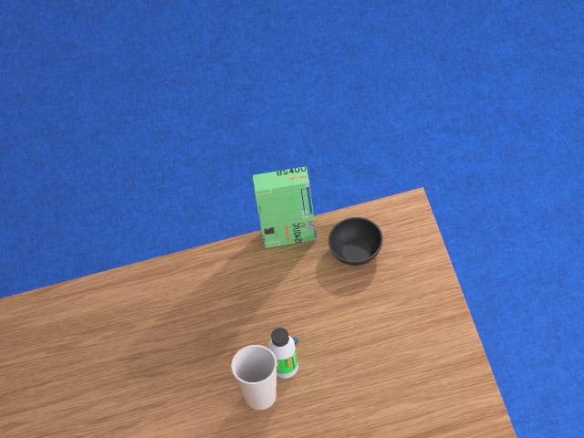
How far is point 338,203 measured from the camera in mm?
4430

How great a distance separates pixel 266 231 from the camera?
3.50 m

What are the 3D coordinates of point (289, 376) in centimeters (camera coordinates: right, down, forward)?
(-0.4, 27.2, 338.3)

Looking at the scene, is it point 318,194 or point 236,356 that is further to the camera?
point 318,194

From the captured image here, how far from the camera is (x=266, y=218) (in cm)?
347.2

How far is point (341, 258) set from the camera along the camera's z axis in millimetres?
3471

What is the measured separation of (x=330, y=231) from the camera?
11.507 feet

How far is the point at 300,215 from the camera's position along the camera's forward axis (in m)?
3.48

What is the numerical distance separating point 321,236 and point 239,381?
39.1 centimetres

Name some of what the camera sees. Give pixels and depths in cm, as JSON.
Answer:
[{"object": "cup", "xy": [256, 375], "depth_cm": 336.3}, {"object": "box", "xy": [285, 207], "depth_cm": 345.3}]

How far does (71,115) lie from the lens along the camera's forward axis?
182.95 inches

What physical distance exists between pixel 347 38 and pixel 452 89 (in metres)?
0.30

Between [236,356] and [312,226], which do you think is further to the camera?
[312,226]

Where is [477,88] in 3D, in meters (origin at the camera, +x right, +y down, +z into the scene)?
(0.434, -0.306, 4.586)

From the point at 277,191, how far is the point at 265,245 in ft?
0.53

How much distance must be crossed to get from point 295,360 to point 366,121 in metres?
1.29

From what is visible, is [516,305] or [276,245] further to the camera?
[516,305]

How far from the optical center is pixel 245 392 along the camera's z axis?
330.4 centimetres
